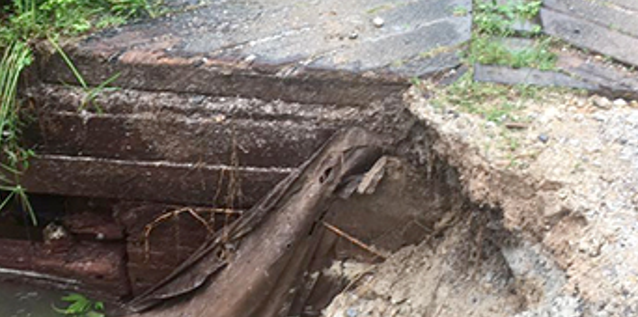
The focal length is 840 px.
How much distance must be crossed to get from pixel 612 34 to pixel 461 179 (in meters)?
1.05

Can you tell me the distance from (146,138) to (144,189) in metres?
0.24

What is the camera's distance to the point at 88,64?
133 inches

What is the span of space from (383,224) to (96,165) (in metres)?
1.19

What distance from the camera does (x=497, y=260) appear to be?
2854 millimetres

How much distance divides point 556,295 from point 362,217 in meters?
1.01

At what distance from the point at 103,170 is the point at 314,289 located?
99 centimetres

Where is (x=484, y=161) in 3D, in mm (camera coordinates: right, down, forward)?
(546, 10, 2772)

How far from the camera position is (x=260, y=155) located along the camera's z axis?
3292 mm

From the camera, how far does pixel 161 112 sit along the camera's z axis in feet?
10.8

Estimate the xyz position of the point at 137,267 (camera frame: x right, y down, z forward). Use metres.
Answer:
(-0.82, 0.49, 3.80)

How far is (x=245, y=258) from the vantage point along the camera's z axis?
3.31 meters

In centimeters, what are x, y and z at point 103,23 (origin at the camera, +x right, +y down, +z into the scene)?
(-90, -57, 356)

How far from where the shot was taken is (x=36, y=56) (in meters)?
3.36

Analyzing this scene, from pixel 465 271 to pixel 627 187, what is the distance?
2.18 ft

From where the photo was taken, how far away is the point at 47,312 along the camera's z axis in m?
3.82

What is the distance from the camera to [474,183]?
110 inches

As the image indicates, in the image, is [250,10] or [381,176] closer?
[381,176]

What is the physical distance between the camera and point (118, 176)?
3.46 metres
